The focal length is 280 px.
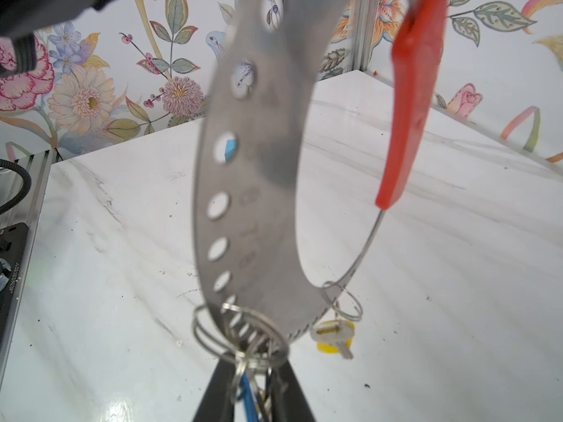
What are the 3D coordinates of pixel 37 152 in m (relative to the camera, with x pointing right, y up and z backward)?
(-0.504, 0.114, -0.515)

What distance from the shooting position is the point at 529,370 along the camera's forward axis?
10.24 inches

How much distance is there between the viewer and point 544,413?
0.241m

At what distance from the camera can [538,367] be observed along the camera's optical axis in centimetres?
26.2

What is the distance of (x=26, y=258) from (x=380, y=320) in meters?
0.448

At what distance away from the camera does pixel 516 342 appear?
0.275 m

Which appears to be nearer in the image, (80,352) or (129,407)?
(129,407)

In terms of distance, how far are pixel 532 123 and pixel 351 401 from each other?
48.8cm

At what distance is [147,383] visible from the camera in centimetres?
24.7

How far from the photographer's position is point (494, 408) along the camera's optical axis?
0.242m

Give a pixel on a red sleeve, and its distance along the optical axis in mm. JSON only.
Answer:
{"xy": [414, 92], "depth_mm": 74}

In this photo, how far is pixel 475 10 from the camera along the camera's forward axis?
0.491 metres

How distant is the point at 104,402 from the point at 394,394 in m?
0.254

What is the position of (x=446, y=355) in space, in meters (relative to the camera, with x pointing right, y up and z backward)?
(0.144, -0.120, -0.267)

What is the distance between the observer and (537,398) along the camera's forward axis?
0.810 ft

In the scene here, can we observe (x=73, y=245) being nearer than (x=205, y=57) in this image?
Yes

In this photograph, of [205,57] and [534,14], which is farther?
[205,57]

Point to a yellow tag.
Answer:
[333,349]

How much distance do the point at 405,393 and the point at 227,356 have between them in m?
0.221
